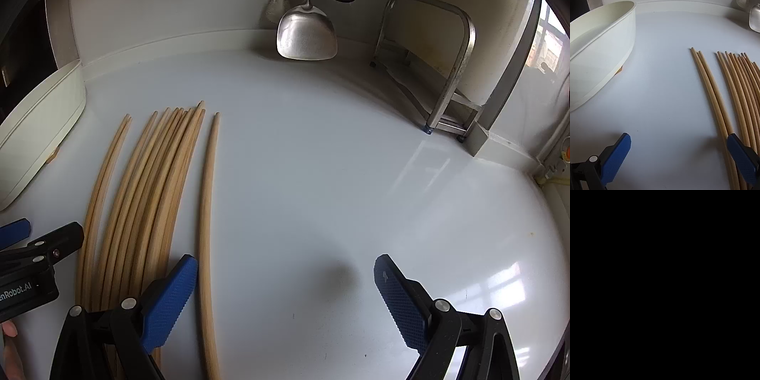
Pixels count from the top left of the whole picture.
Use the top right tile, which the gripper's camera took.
In the real scene, the spot at <690, 38> and the spot at <608, 111> are separated by 7.7 inches, point to point.
Of the spot at <726, 92> and the spot at <712, 168>, the shallower in depth is the spot at <712, 168>.
The z-distance from the camera to the spot at <690, 38> is 8.5 inches.
Between the spot at <745, 185> and the spot at <608, 111>, the one closer to the camera is the spot at <745, 185>.
As the crow flies, the spot at <712, 168> to the spot at <745, 185> is 1.8 inches.
Relative to the camera, the spot at <759, 56> sits at a depth of 7.3 inches.
The spot at <618, 143> is at a depth of 3.6 inches.
